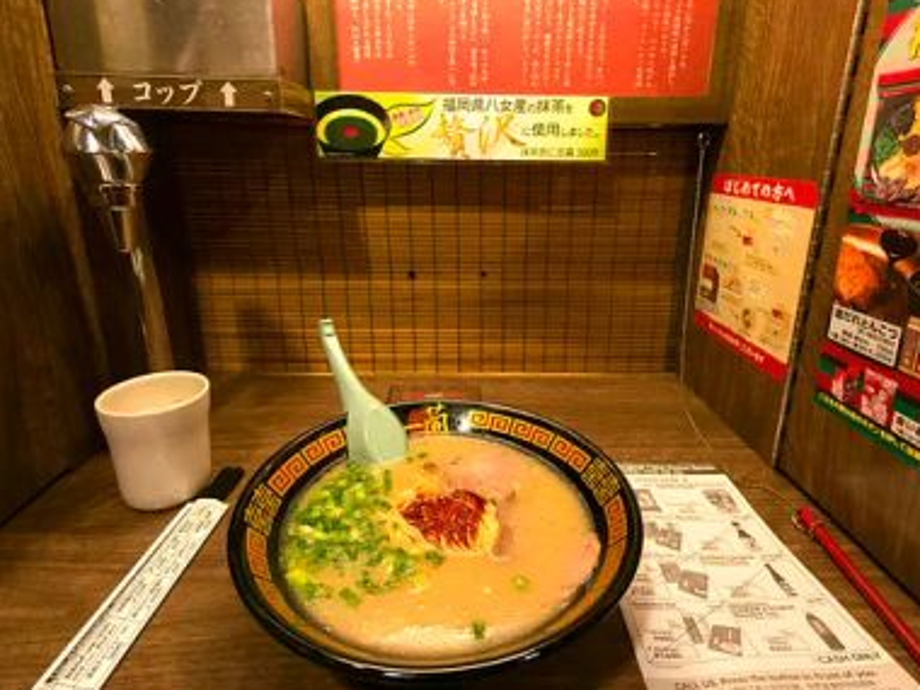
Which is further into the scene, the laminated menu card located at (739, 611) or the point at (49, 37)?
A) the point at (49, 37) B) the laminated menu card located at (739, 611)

A)

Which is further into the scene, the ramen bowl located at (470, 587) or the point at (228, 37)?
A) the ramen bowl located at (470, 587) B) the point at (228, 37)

B)

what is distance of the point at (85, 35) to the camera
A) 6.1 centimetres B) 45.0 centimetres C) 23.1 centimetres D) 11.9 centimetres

B)

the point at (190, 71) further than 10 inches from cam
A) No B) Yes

B)

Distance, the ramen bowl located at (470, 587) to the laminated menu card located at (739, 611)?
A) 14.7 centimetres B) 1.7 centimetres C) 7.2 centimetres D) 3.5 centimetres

A)

